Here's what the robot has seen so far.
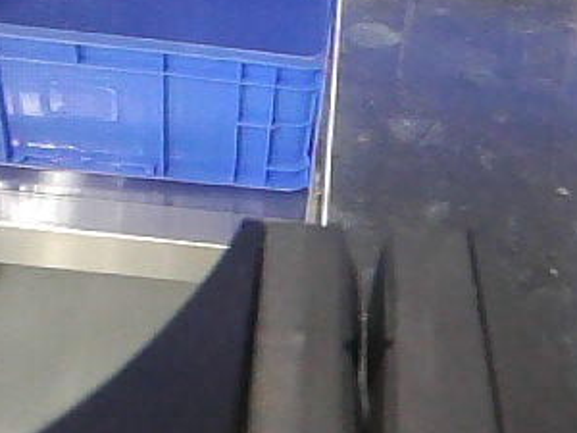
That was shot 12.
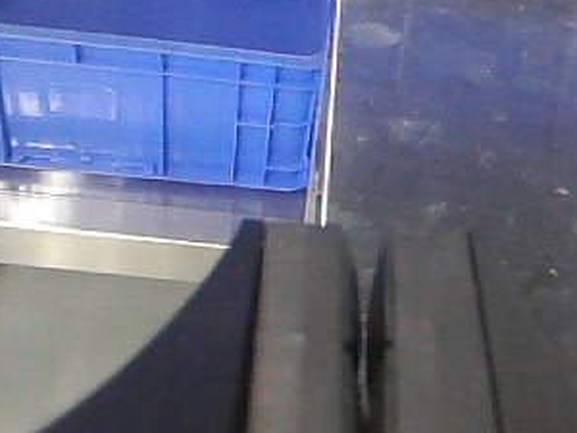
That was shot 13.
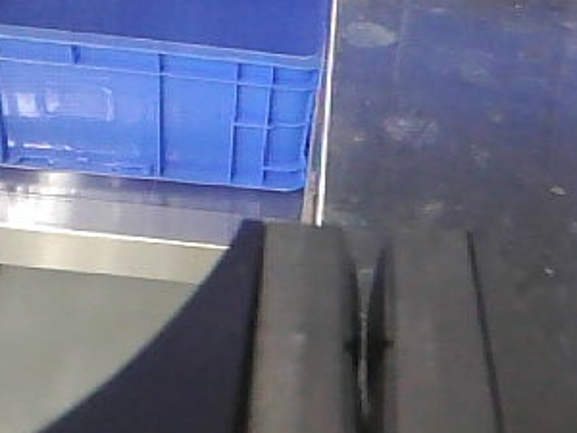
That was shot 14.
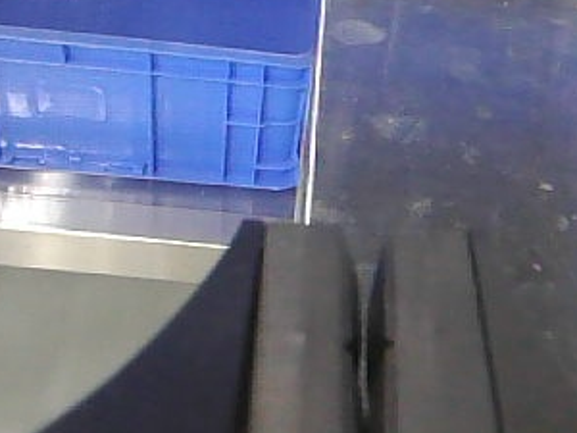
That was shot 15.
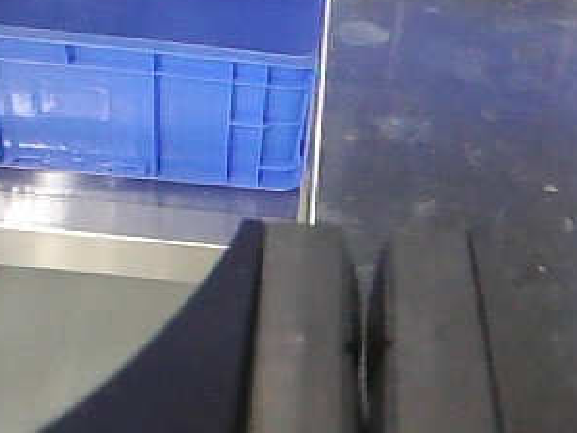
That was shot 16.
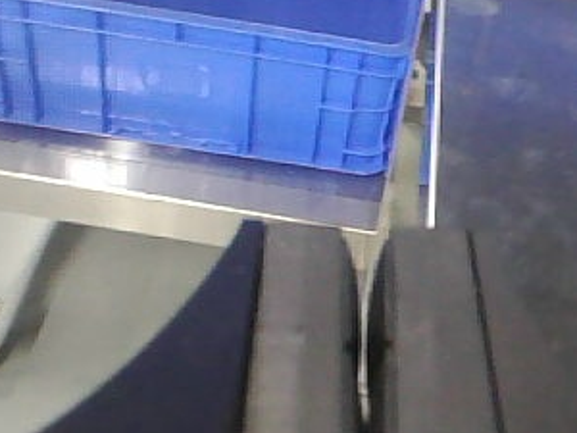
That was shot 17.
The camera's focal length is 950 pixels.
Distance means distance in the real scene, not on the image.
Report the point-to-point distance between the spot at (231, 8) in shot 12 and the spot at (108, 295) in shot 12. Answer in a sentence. The vector from the spot at (231, 8) in shot 12 to the spot at (108, 295) in shot 12 has a length of 44.2cm.
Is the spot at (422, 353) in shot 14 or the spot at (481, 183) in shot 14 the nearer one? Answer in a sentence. Of the spot at (481, 183) in shot 14 and the spot at (422, 353) in shot 14, the one nearer the lens is the spot at (422, 353) in shot 14.
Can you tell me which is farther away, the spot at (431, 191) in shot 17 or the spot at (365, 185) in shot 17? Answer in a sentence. Depth comparison of the spot at (431, 191) in shot 17 and the spot at (365, 185) in shot 17: the farther is the spot at (365, 185) in shot 17.
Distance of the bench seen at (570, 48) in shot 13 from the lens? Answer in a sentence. The camera sees the bench seen at (570, 48) in shot 13 at a depth of 43.1cm.
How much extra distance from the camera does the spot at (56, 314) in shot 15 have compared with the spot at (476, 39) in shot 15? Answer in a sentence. The depth of the spot at (56, 314) in shot 15 minus the depth of the spot at (476, 39) in shot 15 comes out to 82.7cm.
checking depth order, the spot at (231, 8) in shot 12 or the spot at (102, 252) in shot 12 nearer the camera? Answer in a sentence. The nearer to the camera, of the spot at (231, 8) in shot 12 and the spot at (102, 252) in shot 12, is the spot at (102, 252) in shot 12.
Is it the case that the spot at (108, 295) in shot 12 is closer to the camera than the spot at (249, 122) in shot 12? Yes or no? no
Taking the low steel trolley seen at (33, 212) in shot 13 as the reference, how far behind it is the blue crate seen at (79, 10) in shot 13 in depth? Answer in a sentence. The additional distance from the camera to the blue crate seen at (79, 10) in shot 13, beyond the low steel trolley seen at (33, 212) in shot 13, is 17.3cm.
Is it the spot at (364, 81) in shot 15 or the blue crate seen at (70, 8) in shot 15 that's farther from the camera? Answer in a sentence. Comparing the spot at (364, 81) in shot 15 with the blue crate seen at (70, 8) in shot 15, the object at greater depth is the blue crate seen at (70, 8) in shot 15.
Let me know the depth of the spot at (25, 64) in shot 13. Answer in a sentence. The photo places the spot at (25, 64) in shot 13 at a depth of 77.4cm.
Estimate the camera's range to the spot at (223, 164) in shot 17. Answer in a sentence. The distance from the camera to the spot at (223, 164) in shot 17 is 91.5cm.
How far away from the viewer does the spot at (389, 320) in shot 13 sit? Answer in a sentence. The camera is separated from the spot at (389, 320) in shot 13 by 10.1cm.
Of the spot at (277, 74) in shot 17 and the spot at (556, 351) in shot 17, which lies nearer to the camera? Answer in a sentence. Of the two, the spot at (277, 74) in shot 17 and the spot at (556, 351) in shot 17, the one nearest the camera is the spot at (556, 351) in shot 17.
